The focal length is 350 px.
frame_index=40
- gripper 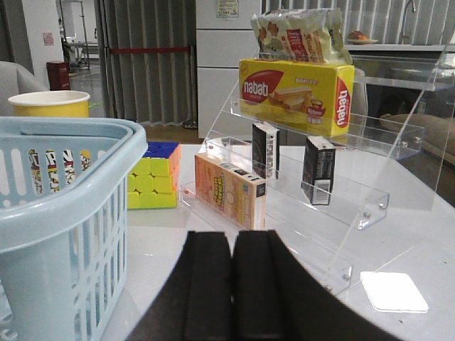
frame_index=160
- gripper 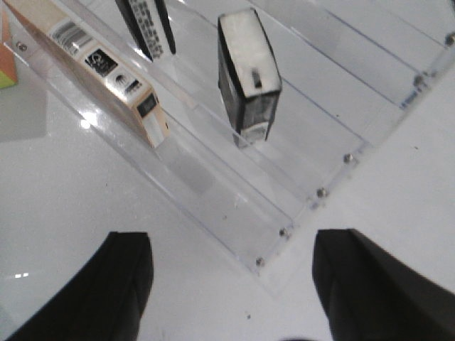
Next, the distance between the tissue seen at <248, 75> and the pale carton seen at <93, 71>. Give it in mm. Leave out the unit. 131
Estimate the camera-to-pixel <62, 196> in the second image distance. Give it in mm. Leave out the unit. 319
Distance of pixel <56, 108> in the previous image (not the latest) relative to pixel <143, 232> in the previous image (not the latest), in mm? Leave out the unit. 227
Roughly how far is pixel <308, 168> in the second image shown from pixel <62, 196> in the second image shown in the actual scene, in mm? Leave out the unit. 227
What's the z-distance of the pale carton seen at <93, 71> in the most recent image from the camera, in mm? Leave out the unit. 258
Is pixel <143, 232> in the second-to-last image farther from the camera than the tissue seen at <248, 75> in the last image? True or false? true
